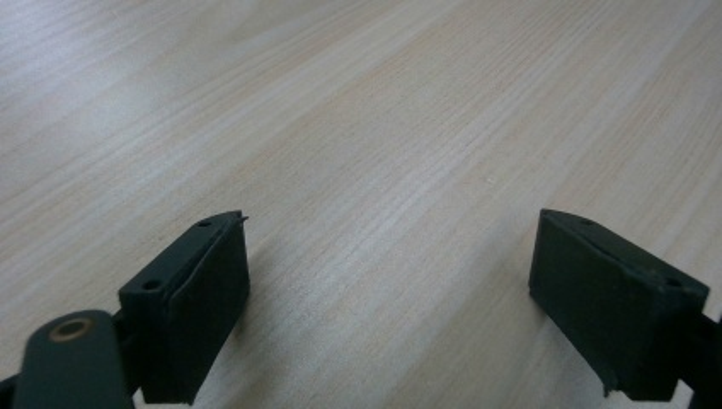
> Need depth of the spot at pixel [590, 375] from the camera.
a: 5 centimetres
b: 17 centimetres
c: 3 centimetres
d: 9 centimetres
d
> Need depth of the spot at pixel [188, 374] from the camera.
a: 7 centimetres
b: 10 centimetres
a
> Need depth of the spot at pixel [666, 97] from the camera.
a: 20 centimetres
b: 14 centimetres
b
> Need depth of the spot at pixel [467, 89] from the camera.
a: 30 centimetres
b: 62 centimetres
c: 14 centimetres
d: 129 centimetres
c
